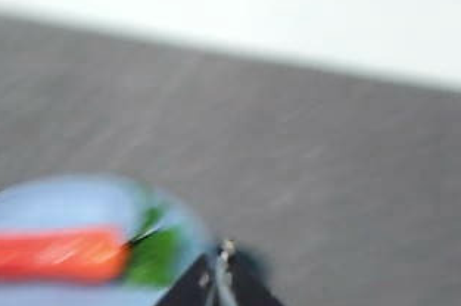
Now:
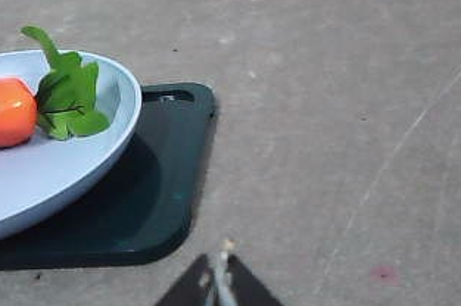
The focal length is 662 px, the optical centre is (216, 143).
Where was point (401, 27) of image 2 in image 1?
[436, 232]
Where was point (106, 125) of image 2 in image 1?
hidden
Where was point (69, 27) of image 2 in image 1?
[149, 138]
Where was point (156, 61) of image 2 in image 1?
[221, 205]
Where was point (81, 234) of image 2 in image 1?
out of view
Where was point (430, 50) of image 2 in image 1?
[457, 269]
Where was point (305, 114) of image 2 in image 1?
out of view
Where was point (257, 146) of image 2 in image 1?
out of view
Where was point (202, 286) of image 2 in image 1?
on the gripper
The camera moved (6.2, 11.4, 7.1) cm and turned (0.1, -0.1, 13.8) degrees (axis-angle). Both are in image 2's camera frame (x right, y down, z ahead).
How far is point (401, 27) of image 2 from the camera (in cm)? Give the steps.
Same point in image 1: (436, 232)
Lens distortion: small
Without the rotation = (436, 232) rotated by (-0.1, 0.1, -13.8) degrees = (452, 178)
Shift in y = 178 - 27 = 151 px
Pixels from centre = 178 - 143 = 35 px
Depth = (focal length · move down - pixels from centre · move ahead) / shift = (662 · 11.4 - 35 · 7.1) / 151 = (7546.8 - 248.5) / 151 = 7298.3 / 151 = 48.3 cm
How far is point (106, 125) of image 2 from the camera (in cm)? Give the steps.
Same point in image 1: hidden, so can't triangulate
Estimated depth ≈ 40.0 cm
